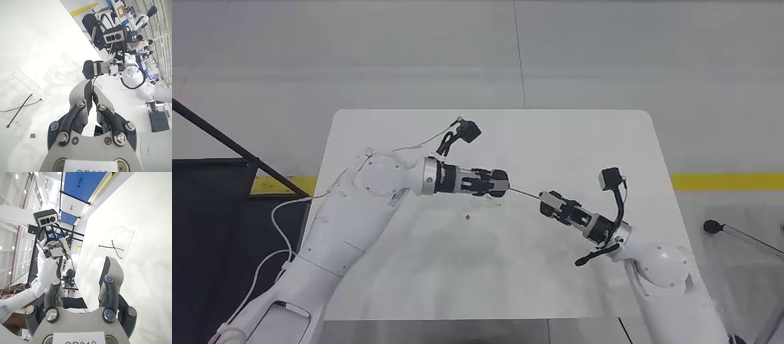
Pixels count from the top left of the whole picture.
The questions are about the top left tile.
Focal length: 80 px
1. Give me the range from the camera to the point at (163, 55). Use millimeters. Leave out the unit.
4130
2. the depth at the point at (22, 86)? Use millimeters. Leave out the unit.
207
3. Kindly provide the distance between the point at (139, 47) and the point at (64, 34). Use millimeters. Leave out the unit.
3168
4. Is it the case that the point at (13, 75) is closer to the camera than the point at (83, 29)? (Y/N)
Y
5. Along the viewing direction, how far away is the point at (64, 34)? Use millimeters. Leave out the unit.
369
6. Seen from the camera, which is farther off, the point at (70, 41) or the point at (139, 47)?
point at (139, 47)
